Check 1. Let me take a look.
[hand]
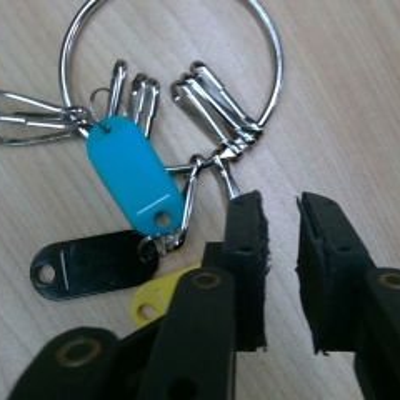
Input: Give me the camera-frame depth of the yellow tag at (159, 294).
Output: 0.133 m
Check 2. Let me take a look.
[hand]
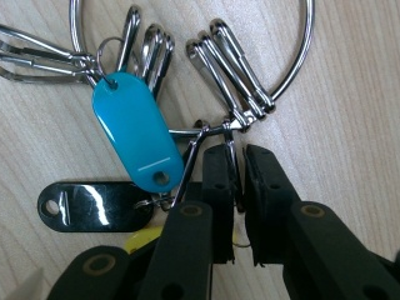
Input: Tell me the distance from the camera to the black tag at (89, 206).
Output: 0.110 m
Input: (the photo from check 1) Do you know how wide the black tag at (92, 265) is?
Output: 0.021 m
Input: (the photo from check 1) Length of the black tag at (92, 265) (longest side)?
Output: 0.047 m
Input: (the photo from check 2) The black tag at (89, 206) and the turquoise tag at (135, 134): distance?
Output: 0.039 m
